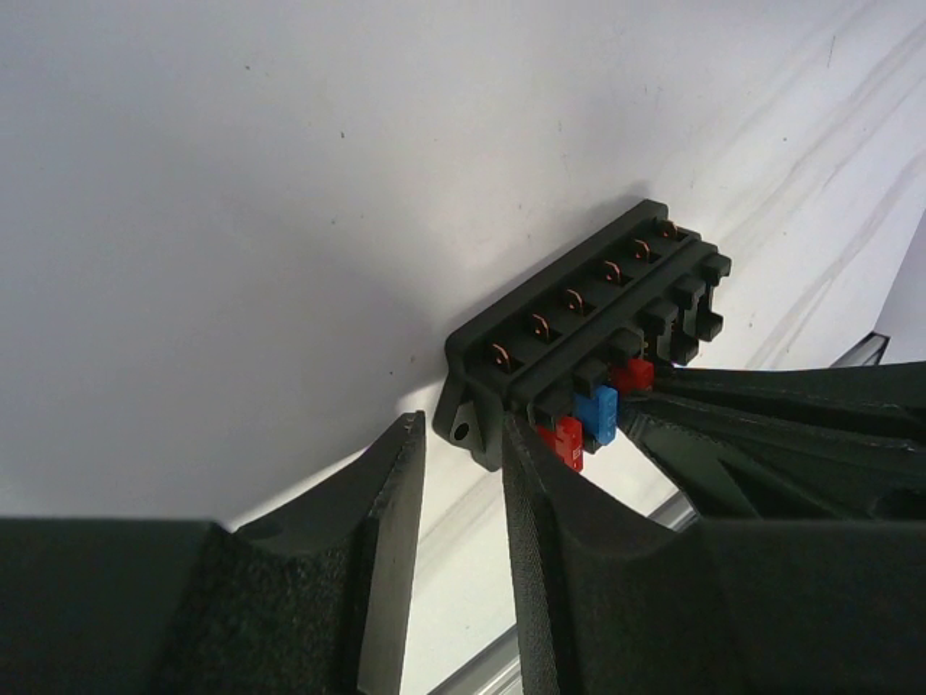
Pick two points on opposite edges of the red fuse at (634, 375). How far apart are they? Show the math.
Actual span ~ 1.1 cm
Edge pixels: (612, 380), (653, 371)
Span in pixels = sqrt((653 - 612)**2 + (380 - 371)**2) = 42 px
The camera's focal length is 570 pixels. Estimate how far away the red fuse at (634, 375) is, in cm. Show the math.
Depth = focal length * actual span / span in pixels = 570 * 1.1 / 42 = 14.9 cm
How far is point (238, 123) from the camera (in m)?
0.09
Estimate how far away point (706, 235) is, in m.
0.22
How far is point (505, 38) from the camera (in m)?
0.12
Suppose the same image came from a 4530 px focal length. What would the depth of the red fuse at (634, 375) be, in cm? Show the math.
Depth = focal length * actual span / span in pixels = 4530 * 1.1 / 42 = 118.6 cm
